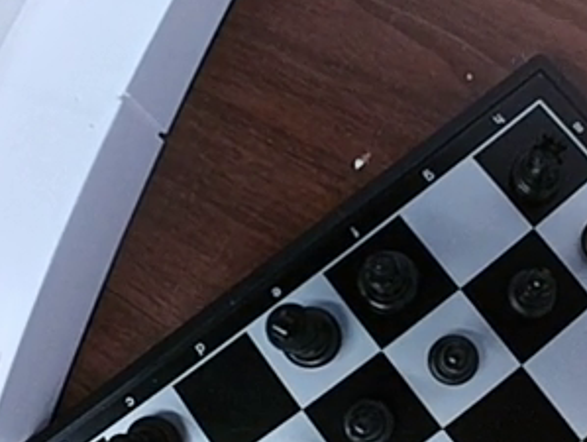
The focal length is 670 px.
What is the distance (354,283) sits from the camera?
8.33 inches

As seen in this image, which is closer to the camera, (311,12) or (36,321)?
(36,321)

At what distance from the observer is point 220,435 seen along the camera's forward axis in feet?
0.681

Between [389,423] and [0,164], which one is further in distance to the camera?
[0,164]

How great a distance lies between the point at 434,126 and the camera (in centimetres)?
23.7

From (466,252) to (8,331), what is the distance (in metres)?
0.176

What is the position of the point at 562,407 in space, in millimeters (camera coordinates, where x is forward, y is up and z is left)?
(189, -58, -82)

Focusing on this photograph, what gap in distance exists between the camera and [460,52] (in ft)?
0.797

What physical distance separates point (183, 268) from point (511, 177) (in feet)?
0.393

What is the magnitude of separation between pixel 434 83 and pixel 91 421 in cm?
17.4

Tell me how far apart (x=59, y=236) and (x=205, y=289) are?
0.184 ft

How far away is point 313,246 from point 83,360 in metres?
0.099

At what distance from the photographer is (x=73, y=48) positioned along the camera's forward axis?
27.5 cm

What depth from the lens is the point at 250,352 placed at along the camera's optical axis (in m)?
0.213

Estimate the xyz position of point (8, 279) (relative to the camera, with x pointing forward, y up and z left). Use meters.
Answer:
(0.252, -0.024, 0.115)

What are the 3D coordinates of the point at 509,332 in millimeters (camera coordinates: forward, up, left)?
(198, -35, -67)

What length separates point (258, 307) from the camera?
217 mm

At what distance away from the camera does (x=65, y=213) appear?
21.2cm

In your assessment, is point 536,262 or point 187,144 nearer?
point 536,262

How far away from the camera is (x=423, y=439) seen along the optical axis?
195mm

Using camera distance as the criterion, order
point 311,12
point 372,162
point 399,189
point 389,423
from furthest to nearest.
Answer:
1. point 311,12
2. point 372,162
3. point 399,189
4. point 389,423

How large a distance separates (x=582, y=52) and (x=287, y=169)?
12.2cm

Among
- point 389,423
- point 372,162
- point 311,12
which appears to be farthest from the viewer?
point 311,12
